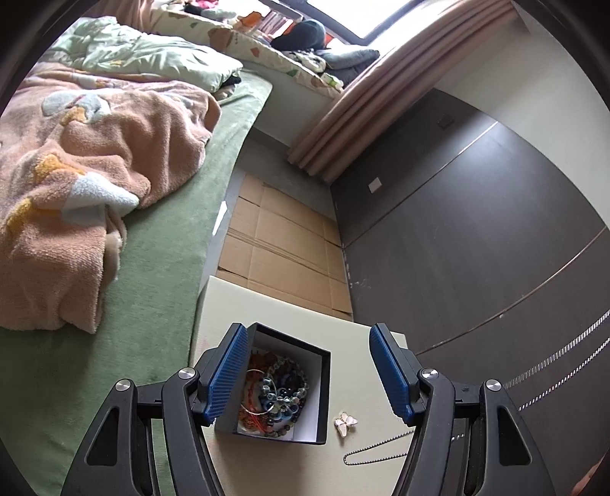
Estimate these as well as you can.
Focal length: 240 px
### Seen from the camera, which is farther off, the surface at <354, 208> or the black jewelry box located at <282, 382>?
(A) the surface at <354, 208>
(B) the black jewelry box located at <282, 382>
A

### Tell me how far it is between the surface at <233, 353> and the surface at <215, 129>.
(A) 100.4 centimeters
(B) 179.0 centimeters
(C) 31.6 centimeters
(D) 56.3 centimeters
D

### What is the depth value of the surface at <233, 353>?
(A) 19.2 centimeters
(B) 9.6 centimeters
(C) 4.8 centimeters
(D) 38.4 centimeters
B

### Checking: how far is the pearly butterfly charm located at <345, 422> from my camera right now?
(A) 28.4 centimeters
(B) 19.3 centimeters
A

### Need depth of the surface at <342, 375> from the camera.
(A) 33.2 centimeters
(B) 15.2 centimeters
A

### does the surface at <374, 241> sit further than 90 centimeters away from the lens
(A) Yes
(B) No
A

